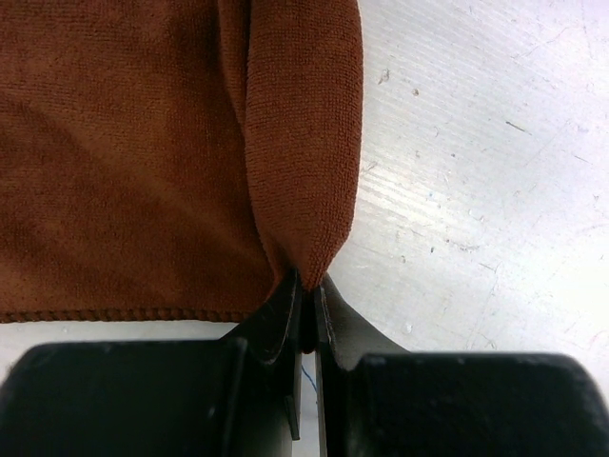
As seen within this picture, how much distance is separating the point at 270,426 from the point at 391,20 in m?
0.161

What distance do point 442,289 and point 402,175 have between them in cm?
5.4

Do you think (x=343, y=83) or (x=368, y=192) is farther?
(x=368, y=192)

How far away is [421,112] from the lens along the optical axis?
161 mm

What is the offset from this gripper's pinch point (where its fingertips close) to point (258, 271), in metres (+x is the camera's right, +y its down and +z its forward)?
(-0.020, -0.003, 0.003)

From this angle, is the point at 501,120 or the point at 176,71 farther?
the point at 501,120

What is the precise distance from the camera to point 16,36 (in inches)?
5.33

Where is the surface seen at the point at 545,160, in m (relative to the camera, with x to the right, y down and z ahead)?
(0.107, -0.034, 0.169)

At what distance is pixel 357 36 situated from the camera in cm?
13.6

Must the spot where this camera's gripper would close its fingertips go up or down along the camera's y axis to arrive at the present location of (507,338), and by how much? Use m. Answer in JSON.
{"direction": "down", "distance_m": 0.030}

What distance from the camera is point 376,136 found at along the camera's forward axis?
0.159 metres

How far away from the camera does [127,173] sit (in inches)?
5.66

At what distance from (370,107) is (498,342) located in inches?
4.78

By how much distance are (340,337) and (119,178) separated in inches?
4.36

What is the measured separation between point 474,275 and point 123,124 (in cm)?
16.0

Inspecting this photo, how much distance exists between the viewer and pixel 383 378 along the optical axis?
32 mm

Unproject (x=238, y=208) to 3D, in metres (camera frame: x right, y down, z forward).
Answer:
(-0.029, -0.010, 0.148)

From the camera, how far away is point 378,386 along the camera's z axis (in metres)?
0.032

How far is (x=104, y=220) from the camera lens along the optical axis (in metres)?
0.145

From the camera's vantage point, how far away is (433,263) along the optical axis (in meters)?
0.166

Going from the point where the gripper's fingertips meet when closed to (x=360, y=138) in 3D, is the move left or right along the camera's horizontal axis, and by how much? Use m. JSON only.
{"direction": "right", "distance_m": 0.019}

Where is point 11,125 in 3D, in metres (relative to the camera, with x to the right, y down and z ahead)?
(-0.112, -0.041, 0.138)

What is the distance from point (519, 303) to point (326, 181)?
111mm

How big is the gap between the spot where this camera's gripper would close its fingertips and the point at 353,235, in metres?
0.028
